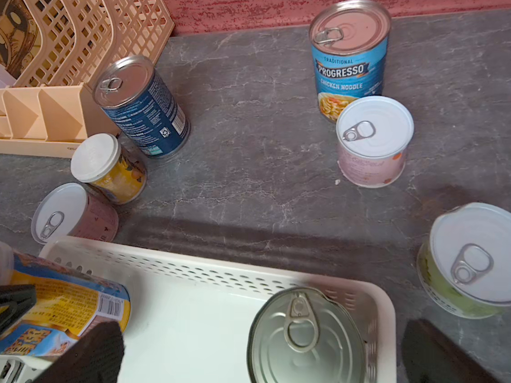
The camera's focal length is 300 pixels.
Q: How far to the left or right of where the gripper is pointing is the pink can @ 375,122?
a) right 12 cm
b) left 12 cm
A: a
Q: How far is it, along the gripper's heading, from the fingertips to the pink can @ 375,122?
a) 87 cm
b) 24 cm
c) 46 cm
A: b
